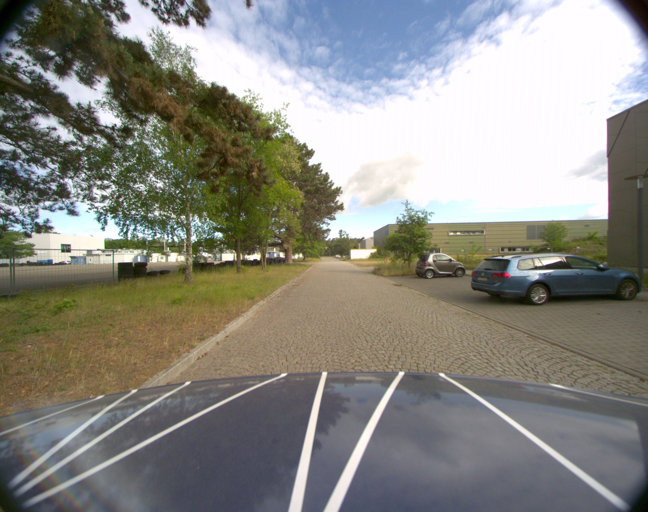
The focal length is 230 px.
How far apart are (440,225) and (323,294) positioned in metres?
69.5

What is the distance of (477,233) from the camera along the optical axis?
6824cm

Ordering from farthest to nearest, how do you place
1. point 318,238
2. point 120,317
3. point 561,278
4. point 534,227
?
point 534,227, point 318,238, point 561,278, point 120,317

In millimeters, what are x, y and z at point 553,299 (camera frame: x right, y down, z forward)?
(6572, 1175, 6546)

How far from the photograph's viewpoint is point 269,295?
919 centimetres

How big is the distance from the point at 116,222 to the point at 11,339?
6.33 m

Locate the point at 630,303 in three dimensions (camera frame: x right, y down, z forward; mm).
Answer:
(8847, 1303, 6597)

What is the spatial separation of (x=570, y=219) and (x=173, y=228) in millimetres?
99102

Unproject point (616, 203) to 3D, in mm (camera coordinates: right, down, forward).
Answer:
(18967, -3554, 14828)

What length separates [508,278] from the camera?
663cm

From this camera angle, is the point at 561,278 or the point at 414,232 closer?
the point at 561,278

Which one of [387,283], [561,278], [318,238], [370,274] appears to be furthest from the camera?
[318,238]

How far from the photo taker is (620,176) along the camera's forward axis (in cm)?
1465

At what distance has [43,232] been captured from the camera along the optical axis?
8.12m

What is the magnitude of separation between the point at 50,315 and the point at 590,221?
107 metres

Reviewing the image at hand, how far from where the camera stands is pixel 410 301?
8.08 m

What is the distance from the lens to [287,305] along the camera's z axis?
8019 mm

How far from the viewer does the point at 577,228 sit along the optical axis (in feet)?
223

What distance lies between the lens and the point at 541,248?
55148 mm

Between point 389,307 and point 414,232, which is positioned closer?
point 389,307

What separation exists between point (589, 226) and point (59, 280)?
11212cm

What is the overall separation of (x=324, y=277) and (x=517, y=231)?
255 ft
